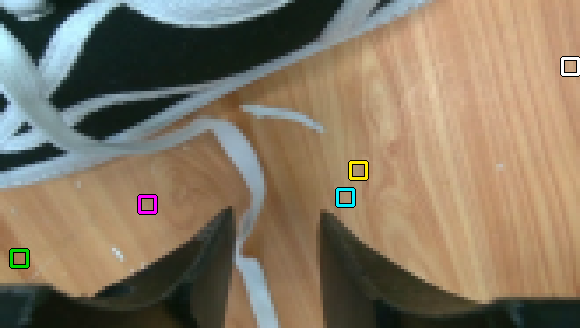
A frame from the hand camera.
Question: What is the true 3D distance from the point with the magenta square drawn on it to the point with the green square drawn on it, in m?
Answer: 0.082 m

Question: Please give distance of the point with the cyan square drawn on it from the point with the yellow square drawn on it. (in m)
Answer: 0.013 m

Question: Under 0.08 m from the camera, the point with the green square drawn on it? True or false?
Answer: false

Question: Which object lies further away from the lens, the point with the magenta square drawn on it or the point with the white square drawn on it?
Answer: the point with the magenta square drawn on it

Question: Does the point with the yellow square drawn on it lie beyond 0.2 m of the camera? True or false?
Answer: false

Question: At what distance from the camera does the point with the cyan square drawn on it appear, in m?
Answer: 0.159 m

